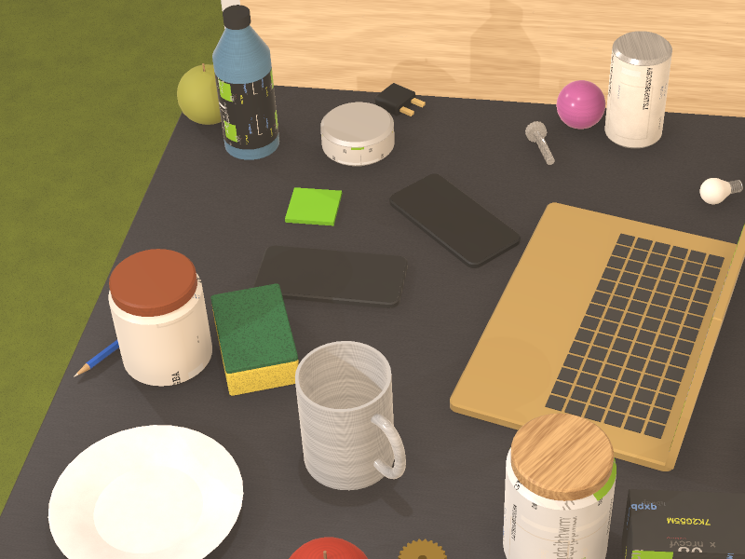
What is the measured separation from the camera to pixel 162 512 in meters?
1.258

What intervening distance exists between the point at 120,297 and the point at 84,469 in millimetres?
161

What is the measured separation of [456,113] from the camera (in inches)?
66.31

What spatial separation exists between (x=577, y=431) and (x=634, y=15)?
2.948 ft

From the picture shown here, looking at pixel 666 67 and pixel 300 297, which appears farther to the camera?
pixel 666 67

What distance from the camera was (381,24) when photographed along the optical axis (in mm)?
1959

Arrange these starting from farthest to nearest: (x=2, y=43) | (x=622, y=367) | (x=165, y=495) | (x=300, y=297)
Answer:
(x=2, y=43)
(x=300, y=297)
(x=622, y=367)
(x=165, y=495)

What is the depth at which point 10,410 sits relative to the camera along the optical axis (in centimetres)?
261.4

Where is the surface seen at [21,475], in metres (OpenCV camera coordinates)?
(-0.325, 0.182, 1.301)

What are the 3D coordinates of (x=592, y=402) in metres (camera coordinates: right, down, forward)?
(0.208, 0.115, 1.322)

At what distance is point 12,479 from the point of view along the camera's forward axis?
249.3 cm

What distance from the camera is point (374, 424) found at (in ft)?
4.022

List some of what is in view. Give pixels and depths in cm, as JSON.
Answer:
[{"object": "bottle", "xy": [245, 88], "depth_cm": 156.5}, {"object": "mug", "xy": [352, 432], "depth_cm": 122.0}]

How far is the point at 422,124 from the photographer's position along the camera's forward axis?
5.481 ft

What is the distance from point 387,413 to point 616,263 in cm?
35.5

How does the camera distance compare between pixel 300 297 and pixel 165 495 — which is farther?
pixel 300 297

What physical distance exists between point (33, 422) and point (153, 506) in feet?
4.574

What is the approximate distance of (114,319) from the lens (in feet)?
4.390
